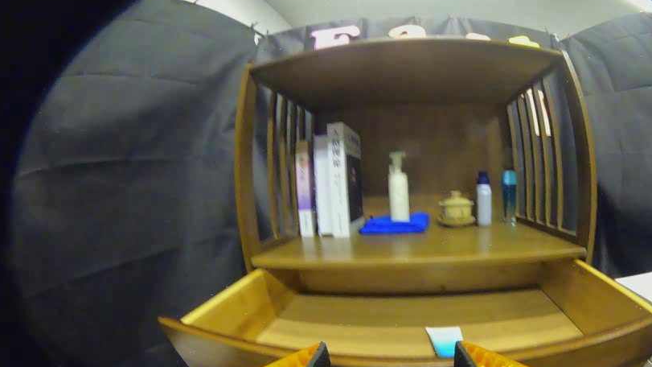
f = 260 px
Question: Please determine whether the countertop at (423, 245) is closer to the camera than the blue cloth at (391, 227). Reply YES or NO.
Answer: YES

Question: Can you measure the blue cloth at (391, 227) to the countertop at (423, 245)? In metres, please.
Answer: About 0.136 metres apart.

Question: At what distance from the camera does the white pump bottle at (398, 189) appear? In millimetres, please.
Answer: It's 572 millimetres away.

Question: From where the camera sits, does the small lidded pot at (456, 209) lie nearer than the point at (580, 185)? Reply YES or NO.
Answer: NO

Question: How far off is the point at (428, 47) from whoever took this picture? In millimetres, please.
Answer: It's roughly 349 millimetres from the lens.

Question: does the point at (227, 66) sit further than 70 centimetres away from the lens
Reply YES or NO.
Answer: YES

